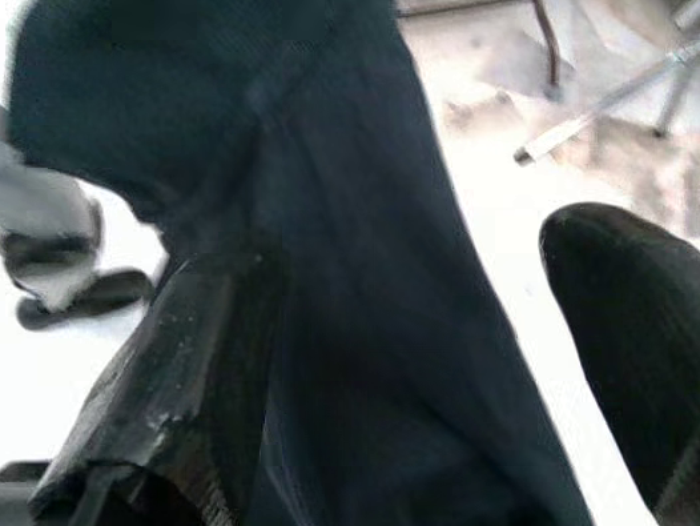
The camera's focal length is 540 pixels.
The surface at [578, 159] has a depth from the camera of 43.2 inches.
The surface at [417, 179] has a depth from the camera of 4.2 inches.
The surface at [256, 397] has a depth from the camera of 2.8 inches.
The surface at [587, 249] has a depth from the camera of 3.3 inches.
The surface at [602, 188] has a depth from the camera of 42.7 inches.
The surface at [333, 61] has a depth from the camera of 4.1 inches.
